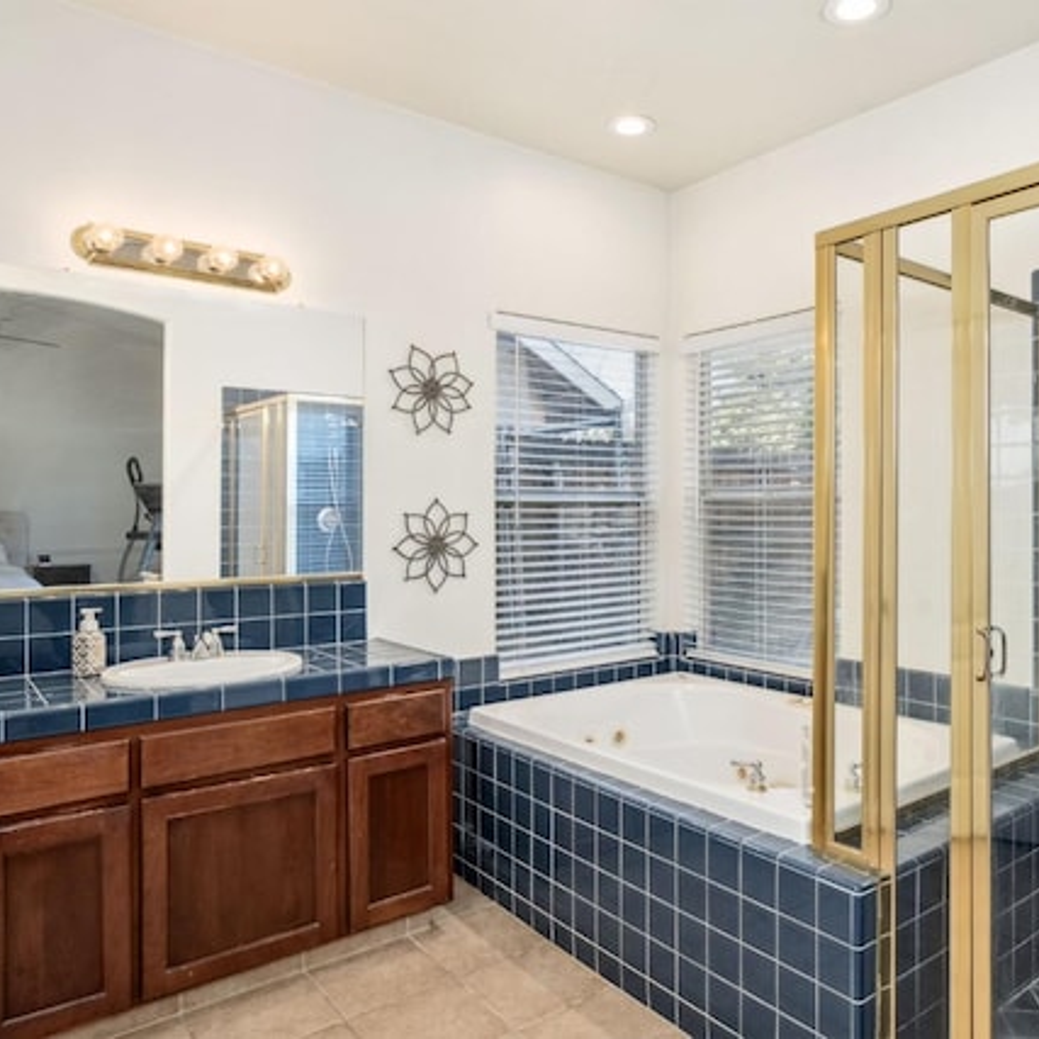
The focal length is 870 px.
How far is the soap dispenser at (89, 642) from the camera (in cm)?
255.7
